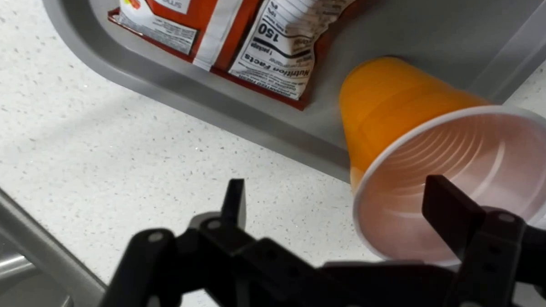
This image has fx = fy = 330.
[request] How much distance lies between the orange cup at column 433, row 143 and pixel column 48, row 95, point to point? Round it.
[reply] 27 cm
[request] how far between pixel column 494, row 157 and pixel column 307, row 194
Round it.
[reply] 16 cm
[request] what is distance between pixel column 421, row 198 and pixel column 195, row 17
Round it.
[reply] 17 cm
[request] what is distance of pixel column 421, row 198 to the camera
Round it.
[reply] 20 cm
[request] What distance is the orange cup at column 433, row 143 from the camera at? Round it.
[reply] 20 cm
[request] Less than 30 cm from the camera: is that where pixel column 195, row 17 is? Return a boolean.
[reply] True
[request] What distance is pixel column 48, row 95 from the camera at? Round it.
[reply] 25 cm
